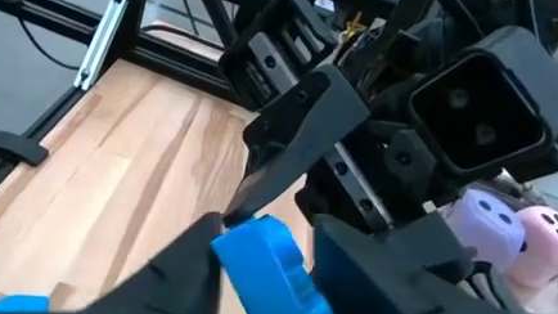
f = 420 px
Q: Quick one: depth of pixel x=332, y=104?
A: 17.7 cm
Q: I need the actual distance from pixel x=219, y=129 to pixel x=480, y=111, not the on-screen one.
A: 43.5 cm
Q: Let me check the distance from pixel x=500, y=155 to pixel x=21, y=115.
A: 183.8 cm
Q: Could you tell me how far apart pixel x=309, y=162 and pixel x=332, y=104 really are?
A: 3.1 cm
